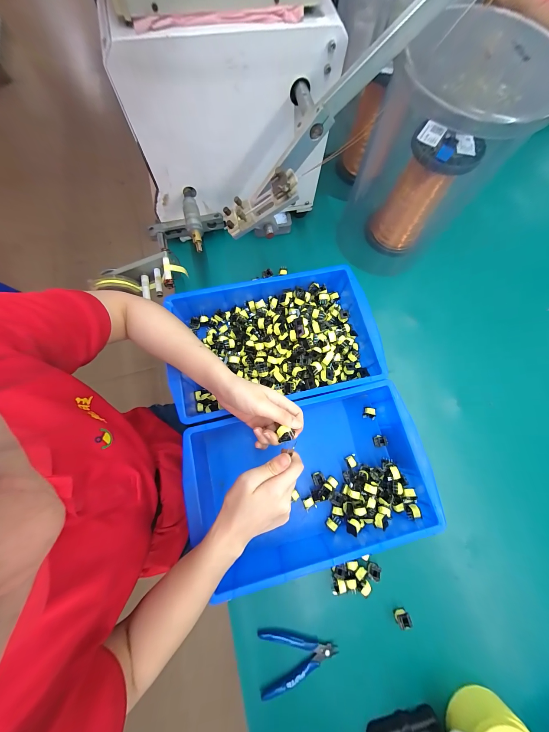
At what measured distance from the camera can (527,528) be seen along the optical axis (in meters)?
0.508

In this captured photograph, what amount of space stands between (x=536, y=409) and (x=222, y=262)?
0.834 m

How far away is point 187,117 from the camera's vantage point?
38.1 cm

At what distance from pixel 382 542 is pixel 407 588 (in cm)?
12.9

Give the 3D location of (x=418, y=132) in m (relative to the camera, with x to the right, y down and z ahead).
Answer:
(0.245, -0.397, 0.414)

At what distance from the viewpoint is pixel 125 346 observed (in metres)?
1.149

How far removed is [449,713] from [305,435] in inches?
16.24

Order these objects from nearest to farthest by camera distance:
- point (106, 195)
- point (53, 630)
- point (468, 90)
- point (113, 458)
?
1. point (53, 630)
2. point (113, 458)
3. point (468, 90)
4. point (106, 195)

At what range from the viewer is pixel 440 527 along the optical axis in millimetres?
351

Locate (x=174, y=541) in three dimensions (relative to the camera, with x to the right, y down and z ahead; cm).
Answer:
(-18.0, 31.6, 43.7)

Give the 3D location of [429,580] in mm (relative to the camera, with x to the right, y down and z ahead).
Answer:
(253, 352, 398)

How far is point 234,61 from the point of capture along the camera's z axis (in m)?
0.326

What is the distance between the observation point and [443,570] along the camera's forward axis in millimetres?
406

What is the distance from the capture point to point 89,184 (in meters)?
1.405

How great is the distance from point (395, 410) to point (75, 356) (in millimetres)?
469

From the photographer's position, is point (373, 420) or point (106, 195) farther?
point (106, 195)

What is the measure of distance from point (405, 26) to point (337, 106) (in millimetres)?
92

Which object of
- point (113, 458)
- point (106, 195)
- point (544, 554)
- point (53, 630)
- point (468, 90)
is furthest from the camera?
point (106, 195)

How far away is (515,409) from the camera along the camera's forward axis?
594 millimetres

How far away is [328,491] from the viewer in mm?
409

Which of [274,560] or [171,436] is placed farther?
[171,436]

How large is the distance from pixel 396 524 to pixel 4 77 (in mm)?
2782

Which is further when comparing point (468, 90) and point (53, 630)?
point (468, 90)
